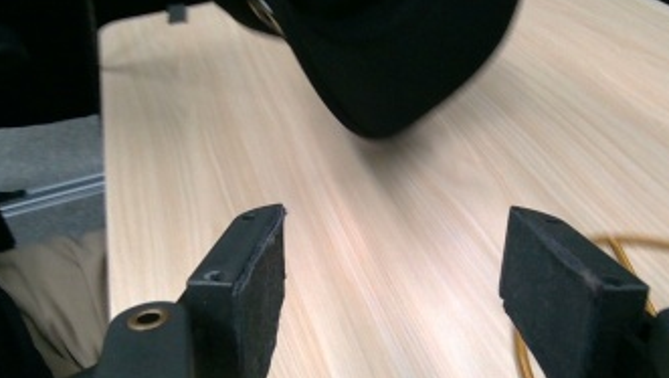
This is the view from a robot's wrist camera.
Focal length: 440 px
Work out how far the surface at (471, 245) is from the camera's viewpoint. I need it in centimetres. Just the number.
27
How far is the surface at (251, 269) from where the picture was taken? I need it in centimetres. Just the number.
8
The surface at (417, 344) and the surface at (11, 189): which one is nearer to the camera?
surface at (417, 344)
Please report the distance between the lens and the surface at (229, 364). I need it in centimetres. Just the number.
7
